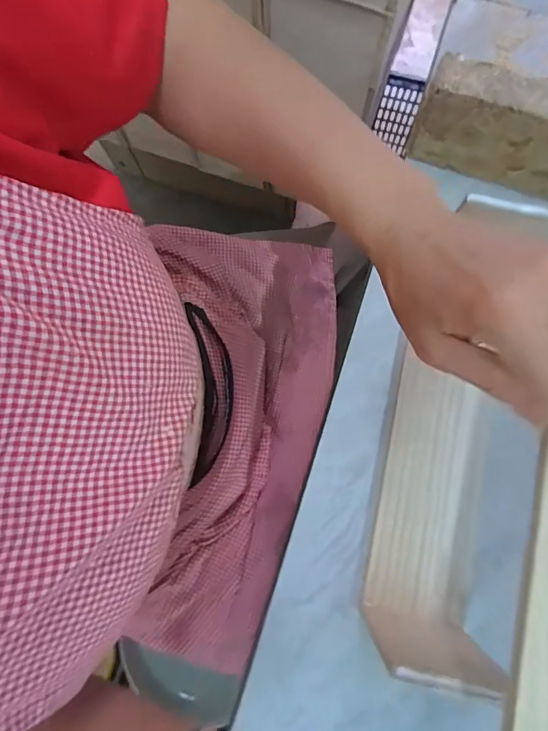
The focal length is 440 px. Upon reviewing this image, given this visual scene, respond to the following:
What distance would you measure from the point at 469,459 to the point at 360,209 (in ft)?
0.934

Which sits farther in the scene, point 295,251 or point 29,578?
point 295,251

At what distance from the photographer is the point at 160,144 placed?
693 mm

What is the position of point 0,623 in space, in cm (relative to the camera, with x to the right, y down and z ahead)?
(-10.2, 9.6, 17.6)

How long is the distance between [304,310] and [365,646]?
0.381 meters

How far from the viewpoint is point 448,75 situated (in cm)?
36.6

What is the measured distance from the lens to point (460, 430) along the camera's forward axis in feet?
1.358

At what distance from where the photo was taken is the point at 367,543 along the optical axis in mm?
398

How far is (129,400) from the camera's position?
0.709ft

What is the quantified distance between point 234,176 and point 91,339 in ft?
1.963

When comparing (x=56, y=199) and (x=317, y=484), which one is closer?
(x=56, y=199)

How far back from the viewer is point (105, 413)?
0.208 meters

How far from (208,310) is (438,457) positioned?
261 millimetres

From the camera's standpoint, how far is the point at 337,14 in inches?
14.91

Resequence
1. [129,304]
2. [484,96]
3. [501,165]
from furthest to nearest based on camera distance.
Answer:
[501,165]
[484,96]
[129,304]

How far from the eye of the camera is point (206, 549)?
1.515ft

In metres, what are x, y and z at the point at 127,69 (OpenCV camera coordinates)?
(-0.073, -0.149, 0.216)

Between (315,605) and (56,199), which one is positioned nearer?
(56,199)

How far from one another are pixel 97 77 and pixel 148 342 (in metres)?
0.129

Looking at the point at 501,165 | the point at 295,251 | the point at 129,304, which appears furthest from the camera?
the point at 295,251

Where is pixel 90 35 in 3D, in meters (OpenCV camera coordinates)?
(-0.082, -0.149, 0.194)

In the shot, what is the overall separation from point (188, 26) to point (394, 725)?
1.721 feet

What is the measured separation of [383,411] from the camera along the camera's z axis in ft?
1.391
